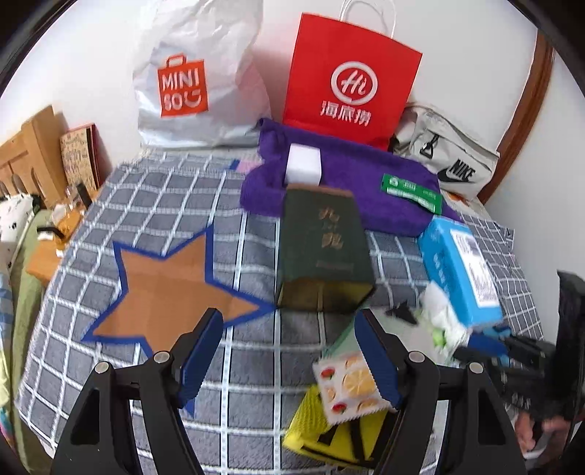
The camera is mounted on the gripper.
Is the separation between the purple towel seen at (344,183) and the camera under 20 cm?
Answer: No
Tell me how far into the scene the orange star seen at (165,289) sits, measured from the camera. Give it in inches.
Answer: 7.7
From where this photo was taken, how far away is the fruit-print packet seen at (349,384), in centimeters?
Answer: 14.6
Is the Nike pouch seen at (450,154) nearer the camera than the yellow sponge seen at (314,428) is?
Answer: No
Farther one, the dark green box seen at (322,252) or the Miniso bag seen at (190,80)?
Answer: Miniso bag
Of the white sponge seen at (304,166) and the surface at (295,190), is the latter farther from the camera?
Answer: No
